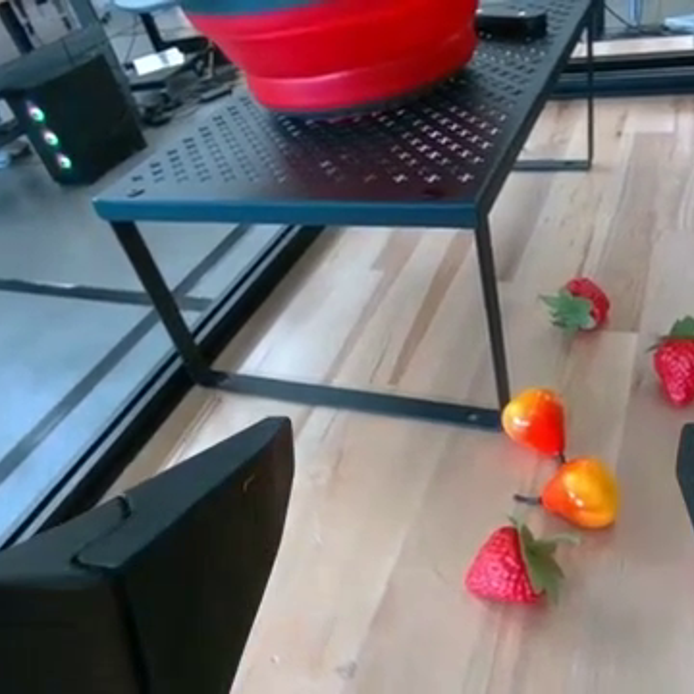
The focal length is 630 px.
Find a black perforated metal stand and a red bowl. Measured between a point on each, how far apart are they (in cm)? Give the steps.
Black perforated metal stand: at (403, 166), depth: about 29.5 cm
Red bowl: at (330, 56), depth: about 31.5 cm
Gap across the image: about 7.3 cm
Depth gap = 31.5 - 29.5 = 2.0 cm
Straight-line distance = sqrt(gap across the image^2 + depth gap^2) = sqrt(7.3^2 + 2.0^2) = 7.6 cm
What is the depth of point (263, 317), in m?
0.461
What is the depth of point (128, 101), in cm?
319.3
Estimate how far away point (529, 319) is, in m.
0.409
